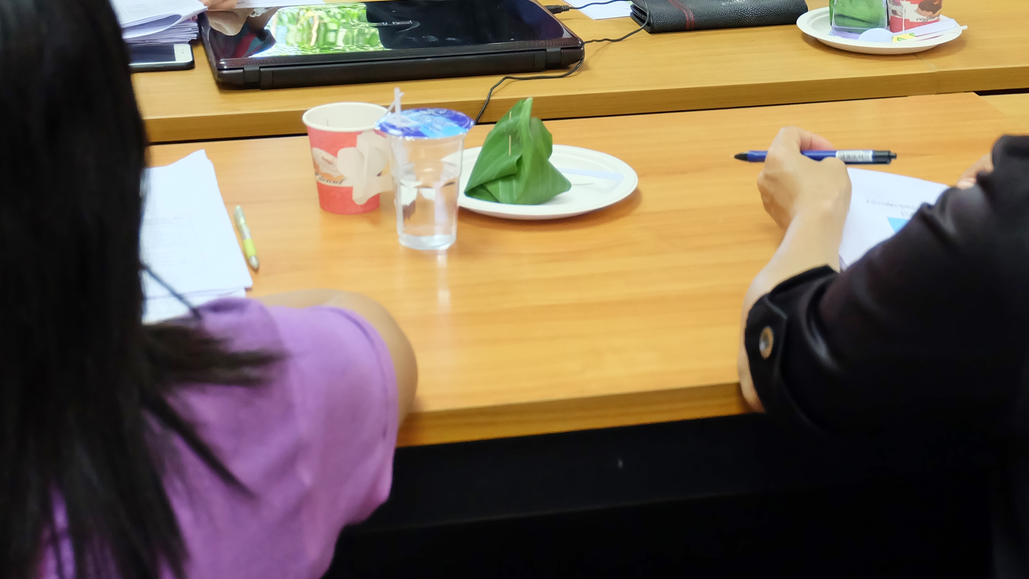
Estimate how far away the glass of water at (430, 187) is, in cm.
162.1
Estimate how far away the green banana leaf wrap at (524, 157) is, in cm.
170.0
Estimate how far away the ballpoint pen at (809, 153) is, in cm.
178.5
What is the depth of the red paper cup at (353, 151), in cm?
170.2
